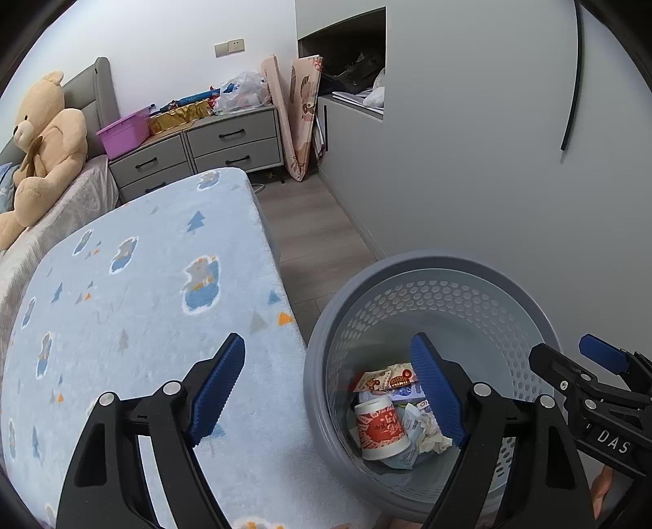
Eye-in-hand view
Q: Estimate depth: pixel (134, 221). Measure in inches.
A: 15.1 in
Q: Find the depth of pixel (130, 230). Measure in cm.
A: 36.5 cm
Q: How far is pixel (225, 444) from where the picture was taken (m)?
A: 0.158 m
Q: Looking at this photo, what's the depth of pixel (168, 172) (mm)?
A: 1013 mm
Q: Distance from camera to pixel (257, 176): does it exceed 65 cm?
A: Yep
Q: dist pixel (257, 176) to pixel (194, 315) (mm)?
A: 1264 mm
